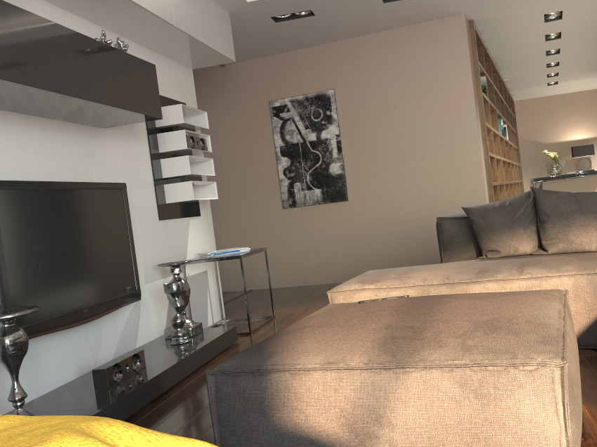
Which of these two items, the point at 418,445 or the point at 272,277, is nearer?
the point at 418,445

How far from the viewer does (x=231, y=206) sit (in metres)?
7.00

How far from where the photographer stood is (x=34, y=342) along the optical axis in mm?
3000

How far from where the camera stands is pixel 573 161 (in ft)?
40.1

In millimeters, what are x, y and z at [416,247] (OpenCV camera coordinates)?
(1194, 239, 6198)

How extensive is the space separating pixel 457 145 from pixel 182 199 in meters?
2.88

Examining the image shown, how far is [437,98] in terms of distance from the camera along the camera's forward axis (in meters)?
6.01

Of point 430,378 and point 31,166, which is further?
point 31,166

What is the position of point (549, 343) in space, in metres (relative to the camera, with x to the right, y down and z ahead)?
(0.68, 0.33, 1.63)

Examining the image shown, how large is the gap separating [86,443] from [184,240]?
443 centimetres

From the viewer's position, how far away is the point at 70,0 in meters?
3.43

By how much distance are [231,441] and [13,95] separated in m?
1.77

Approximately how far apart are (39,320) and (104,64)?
128 cm

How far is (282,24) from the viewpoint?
18.4 feet

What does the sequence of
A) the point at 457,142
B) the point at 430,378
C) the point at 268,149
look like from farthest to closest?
1. the point at 268,149
2. the point at 457,142
3. the point at 430,378

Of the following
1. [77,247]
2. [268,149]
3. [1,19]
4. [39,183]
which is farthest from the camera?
[268,149]

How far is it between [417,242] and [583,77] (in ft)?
20.8

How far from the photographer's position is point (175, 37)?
4303 millimetres

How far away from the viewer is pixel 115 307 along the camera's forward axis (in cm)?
344

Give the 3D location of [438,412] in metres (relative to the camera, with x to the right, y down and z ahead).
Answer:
(0.37, 0.50, 1.60)

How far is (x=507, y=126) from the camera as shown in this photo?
33.8 ft

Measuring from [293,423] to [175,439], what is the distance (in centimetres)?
141

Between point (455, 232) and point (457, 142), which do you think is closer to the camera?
point (455, 232)
